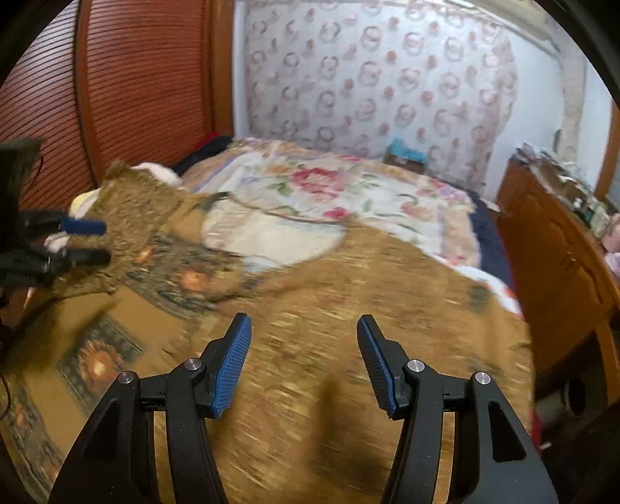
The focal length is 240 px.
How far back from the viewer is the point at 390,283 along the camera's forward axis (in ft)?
0.721

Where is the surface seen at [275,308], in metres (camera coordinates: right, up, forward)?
(-0.023, -0.042, 0.194)

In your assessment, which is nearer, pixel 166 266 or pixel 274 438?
pixel 274 438

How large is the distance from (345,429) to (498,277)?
0.794 m

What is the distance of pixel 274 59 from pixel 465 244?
1.970 metres

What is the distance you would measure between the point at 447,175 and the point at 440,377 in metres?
2.009

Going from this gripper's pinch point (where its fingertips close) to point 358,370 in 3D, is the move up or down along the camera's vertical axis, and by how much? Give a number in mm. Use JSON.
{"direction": "down", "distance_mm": 43}

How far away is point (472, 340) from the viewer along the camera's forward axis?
0.554 feet

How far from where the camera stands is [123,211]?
0.270 m

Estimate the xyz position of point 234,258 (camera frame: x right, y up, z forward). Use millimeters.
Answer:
(-71, -2, 239)

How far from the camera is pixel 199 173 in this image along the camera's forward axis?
92.0cm

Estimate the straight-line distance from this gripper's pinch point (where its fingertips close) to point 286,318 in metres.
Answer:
0.061

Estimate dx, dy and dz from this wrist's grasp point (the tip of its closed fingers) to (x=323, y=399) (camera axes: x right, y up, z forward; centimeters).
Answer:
(1.3, -6.0, 1.2)

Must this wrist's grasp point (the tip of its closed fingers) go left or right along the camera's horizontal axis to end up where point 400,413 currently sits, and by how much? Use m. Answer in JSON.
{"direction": "right", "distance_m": 0.030}

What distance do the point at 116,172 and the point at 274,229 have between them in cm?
26.8

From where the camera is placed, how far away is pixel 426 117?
1427mm

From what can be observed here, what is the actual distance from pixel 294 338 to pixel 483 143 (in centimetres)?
202.0

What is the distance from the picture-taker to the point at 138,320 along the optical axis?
0.575 feet

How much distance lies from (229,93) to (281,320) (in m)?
2.233

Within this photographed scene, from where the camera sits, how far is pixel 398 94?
1404 millimetres

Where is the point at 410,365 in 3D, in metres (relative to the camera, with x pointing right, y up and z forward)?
(0.038, -0.039, 0.073)

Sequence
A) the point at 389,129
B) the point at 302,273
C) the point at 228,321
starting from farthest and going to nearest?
the point at 389,129 > the point at 302,273 > the point at 228,321

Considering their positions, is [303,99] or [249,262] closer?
[249,262]

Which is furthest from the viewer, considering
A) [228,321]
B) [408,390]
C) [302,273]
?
[302,273]

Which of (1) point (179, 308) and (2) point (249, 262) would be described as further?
(2) point (249, 262)

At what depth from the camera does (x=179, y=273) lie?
22.0 centimetres

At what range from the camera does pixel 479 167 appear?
143.0 cm
